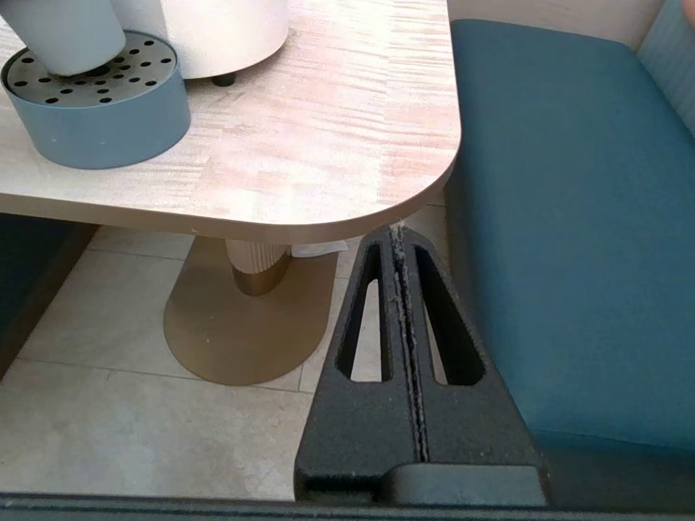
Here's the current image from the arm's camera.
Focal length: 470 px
### Need depth of point (255, 93) from the camera.
A: 21.4 cm
B: 42.9 cm
B

### the depth at point (199, 163)?
A: 35.6 cm
B: 17.4 cm
C: 8.5 cm
A

### Going by depth from the camera, is point (490, 236) the nearer one relative to point (135, 326)?
A: Yes
B: No
A

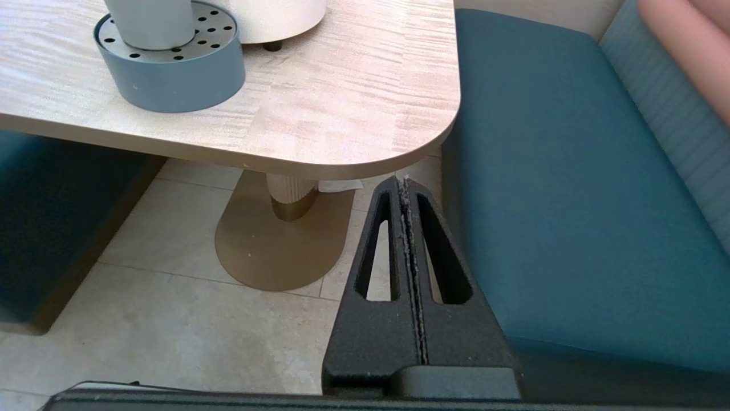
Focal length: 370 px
### Need depth of point (597, 151) from the camera.
A: 84.4 cm
B: 173.5 cm
C: 41.0 cm
D: 356.9 cm
A

### the depth at point (607, 61)?
A: 69.0 cm
B: 112.3 cm
B

### Going by depth from the camera, is point (573, 371) the nearer one relative to point (213, 124)?
A: No
B: Yes
A

